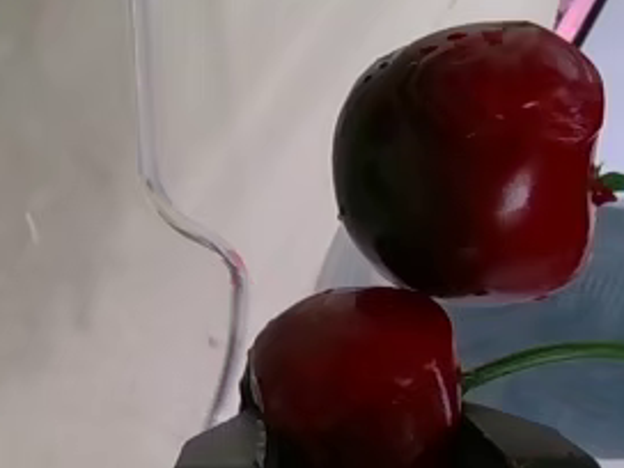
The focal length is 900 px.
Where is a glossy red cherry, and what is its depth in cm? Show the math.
Location: (469, 134)
Edges: (467, 26), (467, 294)
Size in the image = 294 - 26 = 268 px
Actual size ~ 2.8 cm
Distance = focal length * actual size / size in the image = 900 * 2.8 / 268 = 9.4 cm
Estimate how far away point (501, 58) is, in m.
0.091
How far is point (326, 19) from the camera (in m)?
0.328
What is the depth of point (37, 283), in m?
0.229
